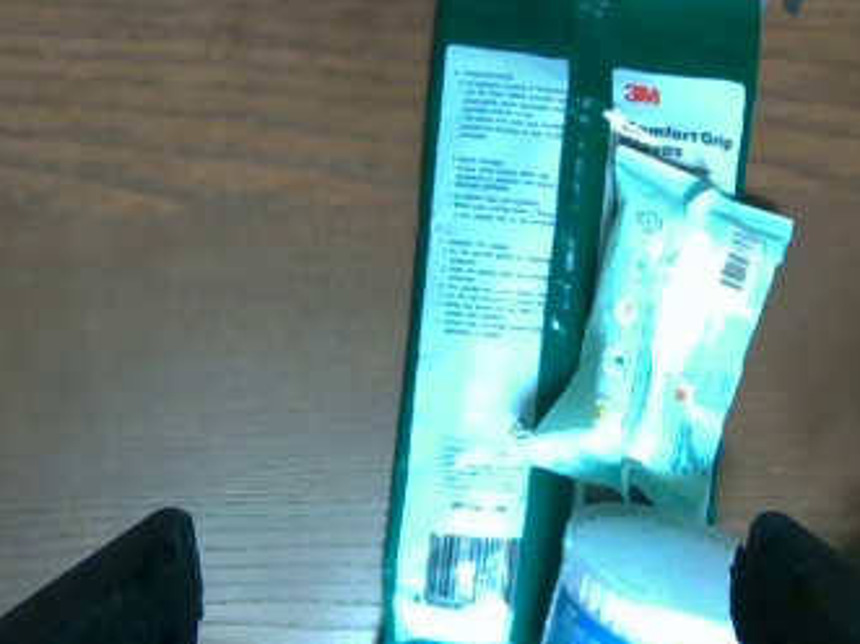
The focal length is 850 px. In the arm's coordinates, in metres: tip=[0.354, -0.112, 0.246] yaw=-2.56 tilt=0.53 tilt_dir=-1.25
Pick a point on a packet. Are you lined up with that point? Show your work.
Packet: pixel (624, 437)
Where the gripper would land: (363, 371)
Gap right in the image ≈ 0.097 m
Gap up in the image ≈ -0.022 m
Image right, in the arm's axes = (cos(yaw), sin(yaw)) = (cos(-2.56), sin(-2.56)) = (-0.836, -0.549)
Image up, in the arm's axes = (-sin(yaw), cos(yaw)) = (0.549, -0.836)
Move = gap right * image right + gap up * image up = 0.097 * (-0.836, -0.549) + (-0.022) * (0.549, -0.836) = (-0.093, -0.035) m
Goal = tip + move = (0.354, -0.112) + (-0.093, -0.035) = (0.261, -0.147) m
Length of the move = sqrt((-0.093)^2 + (-0.035)^2) = 0.099 m
Lined up (within 0.02 m)? 0.099 >= 0.02, so no
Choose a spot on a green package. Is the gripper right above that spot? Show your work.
Green package: pixel (572, 40)
Where the gripper would land: (363, 371)
Gap right in the image ≈ 0.083 m
Gap up in the image ≈ 0.138 m
Image right, in the arm's axes = (cos(yaw), sin(yaw)) = (cos(-2.56), sin(-2.56)) = (-0.836, -0.549)
Image up, in the arm's axes = (-sin(yaw), cos(yaw)) = (0.549, -0.836)
Move = gap right * image right + gap up * image up = 0.083 * (-0.836, -0.549) + 0.138 * (0.549, -0.836) = (0.006, -0.161) m
Goal = tip + move = (0.354, -0.112) + (0.006, -0.161) = (0.360, -0.273) m
Length of the move = sqrt(0.006^2 + (-0.161)^2) = 0.161 m
Lined up (within 0.02 m)? 0.161 >= 0.02, so no
